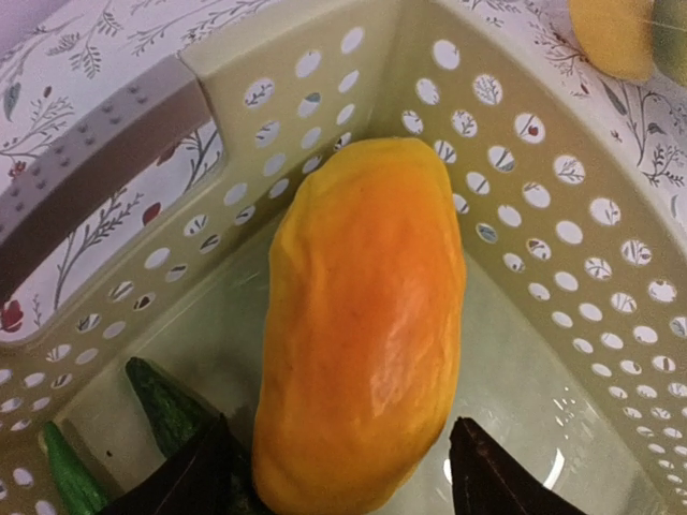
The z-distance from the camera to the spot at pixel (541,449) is 12.3 centimetres.
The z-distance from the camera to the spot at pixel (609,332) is 10.0 centimetres.
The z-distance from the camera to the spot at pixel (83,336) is 9.2 centimetres.
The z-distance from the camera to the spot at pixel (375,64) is 9.5 centimetres.
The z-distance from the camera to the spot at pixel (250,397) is 12.0 centimetres.
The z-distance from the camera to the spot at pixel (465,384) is 12.9 centimetres.
